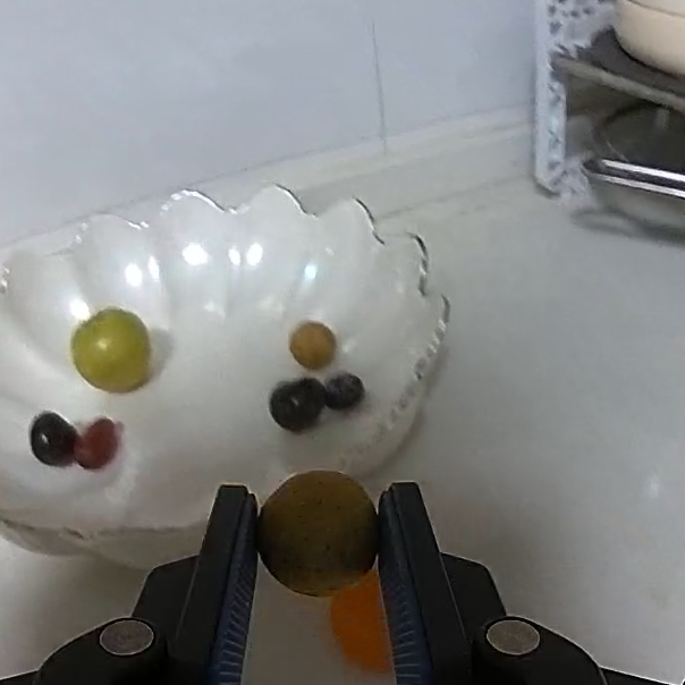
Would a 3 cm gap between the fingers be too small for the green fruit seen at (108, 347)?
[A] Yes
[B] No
A
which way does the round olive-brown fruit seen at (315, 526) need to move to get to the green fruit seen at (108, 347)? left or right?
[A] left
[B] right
A
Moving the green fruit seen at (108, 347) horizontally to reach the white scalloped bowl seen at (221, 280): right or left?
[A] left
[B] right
B
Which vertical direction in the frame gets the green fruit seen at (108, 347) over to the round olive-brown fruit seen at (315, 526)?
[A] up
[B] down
B
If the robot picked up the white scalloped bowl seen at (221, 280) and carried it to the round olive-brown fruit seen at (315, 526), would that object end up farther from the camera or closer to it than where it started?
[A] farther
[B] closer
B
